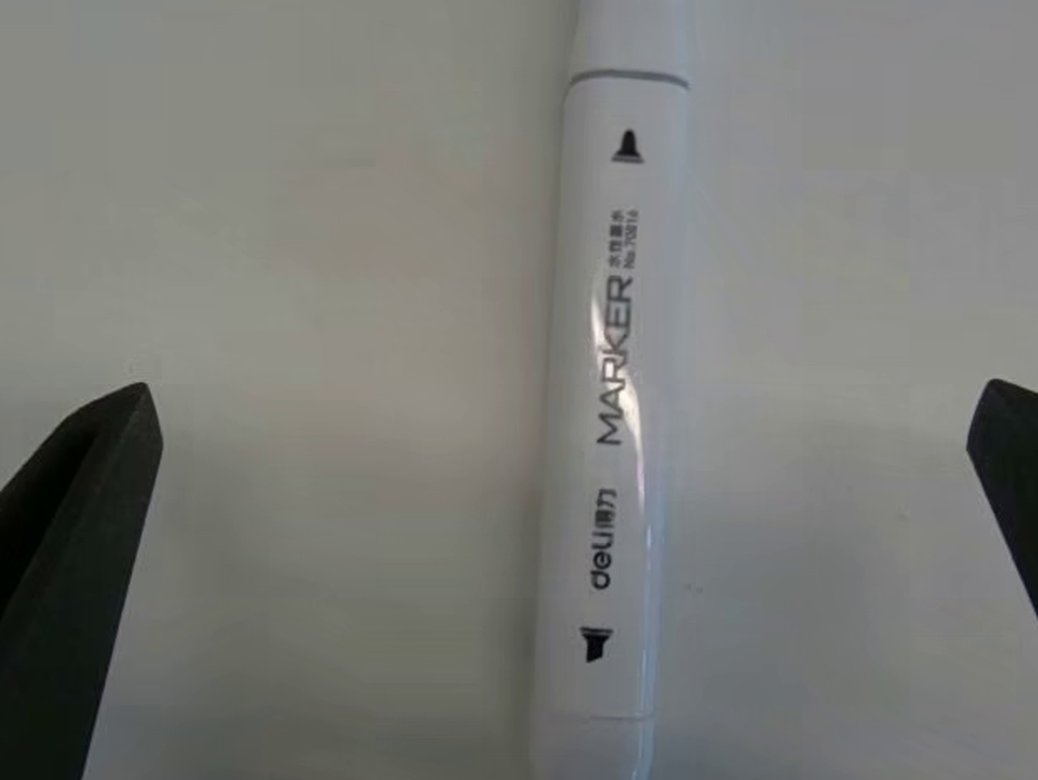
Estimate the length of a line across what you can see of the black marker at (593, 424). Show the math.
Real size ≈ 1.5 cm
Endpoints: (544, 422), (661, 429)
Size in pixels = √((661 - 544)² + (429 - 422)²) = 117 px
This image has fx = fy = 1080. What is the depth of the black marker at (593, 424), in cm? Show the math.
Depth = focal length · real size / size in pixels = 1080 · 1.5 / 117 = 13.8 cm
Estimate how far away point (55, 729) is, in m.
0.087
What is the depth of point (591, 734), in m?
0.134
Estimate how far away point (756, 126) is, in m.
0.157
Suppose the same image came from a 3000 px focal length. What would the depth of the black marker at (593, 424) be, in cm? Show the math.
Depth = focal length · real size / size in pixels = 3000 · 1.5 / 117 = 38.5 cm
